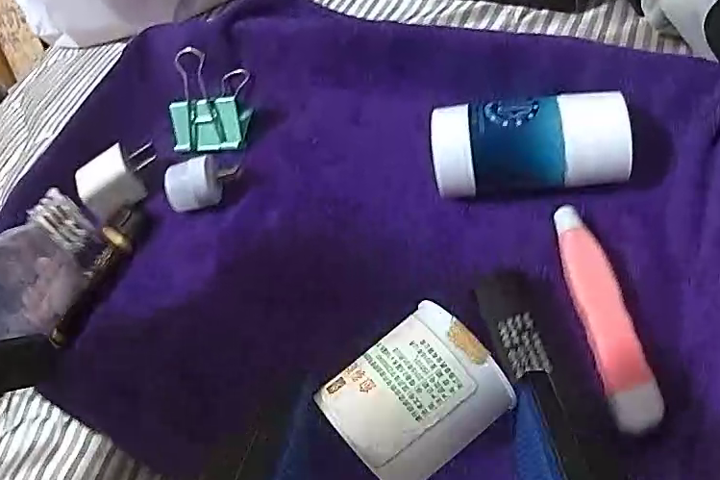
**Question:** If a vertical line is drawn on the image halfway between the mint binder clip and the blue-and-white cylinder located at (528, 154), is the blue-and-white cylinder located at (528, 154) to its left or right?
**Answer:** Right.

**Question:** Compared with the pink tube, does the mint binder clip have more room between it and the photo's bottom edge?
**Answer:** Yes.

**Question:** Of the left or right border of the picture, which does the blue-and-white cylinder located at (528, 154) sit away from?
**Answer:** Left.

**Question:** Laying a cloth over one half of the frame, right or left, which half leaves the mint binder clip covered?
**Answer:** Left.

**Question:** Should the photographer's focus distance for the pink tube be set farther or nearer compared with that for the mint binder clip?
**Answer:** Nearer.

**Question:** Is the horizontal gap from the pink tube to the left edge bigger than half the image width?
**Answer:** Yes.

